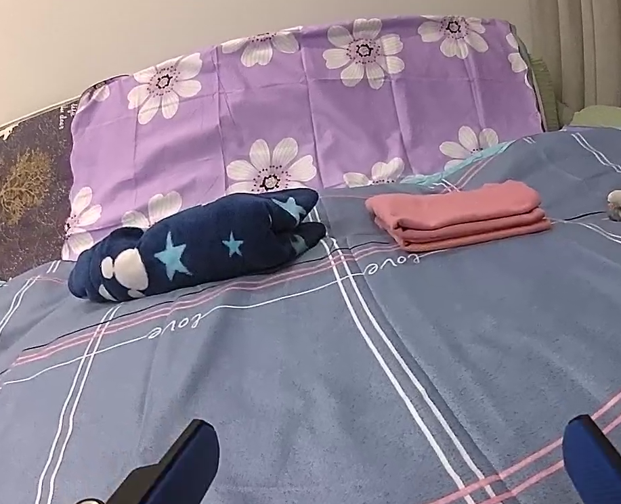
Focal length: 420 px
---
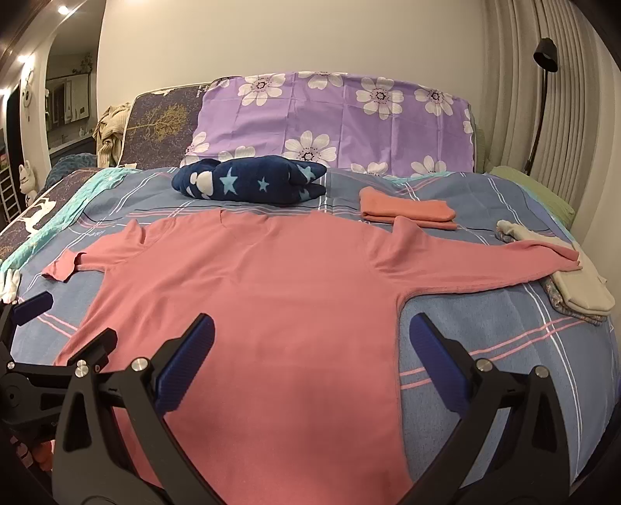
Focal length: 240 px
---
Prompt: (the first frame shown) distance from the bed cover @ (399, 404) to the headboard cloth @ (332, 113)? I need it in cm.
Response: about 99.4 cm

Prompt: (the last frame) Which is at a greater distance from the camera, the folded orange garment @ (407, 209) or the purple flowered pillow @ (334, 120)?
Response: the purple flowered pillow

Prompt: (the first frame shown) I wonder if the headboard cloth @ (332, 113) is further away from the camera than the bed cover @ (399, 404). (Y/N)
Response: Y

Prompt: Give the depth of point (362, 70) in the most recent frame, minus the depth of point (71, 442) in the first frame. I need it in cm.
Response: 71.9 cm

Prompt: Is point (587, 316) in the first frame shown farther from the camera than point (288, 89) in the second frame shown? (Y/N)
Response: N

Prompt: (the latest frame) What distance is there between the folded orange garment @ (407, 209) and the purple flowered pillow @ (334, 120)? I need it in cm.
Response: about 76.8 cm

